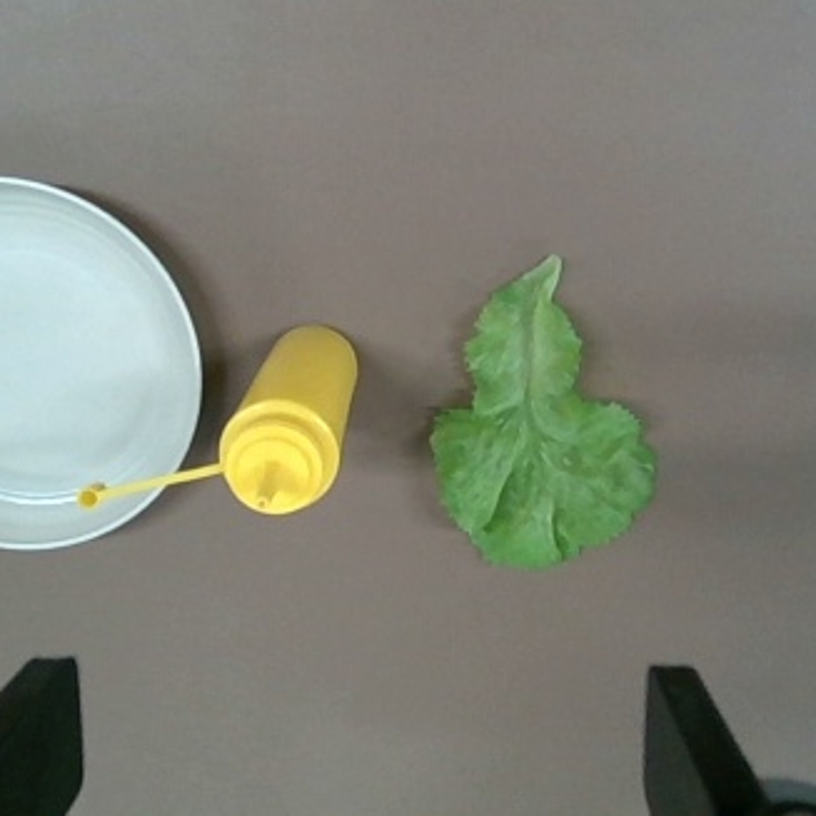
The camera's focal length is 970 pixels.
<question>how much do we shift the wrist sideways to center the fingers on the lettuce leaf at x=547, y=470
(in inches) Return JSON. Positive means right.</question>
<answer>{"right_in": 3}</answer>
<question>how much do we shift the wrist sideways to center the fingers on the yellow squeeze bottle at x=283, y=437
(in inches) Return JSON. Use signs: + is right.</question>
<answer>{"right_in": -2}</answer>
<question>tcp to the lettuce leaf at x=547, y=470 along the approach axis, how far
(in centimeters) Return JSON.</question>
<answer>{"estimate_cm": 35}</answer>
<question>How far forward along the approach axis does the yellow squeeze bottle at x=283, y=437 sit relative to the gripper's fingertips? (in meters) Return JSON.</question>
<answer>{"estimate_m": 0.21}</answer>
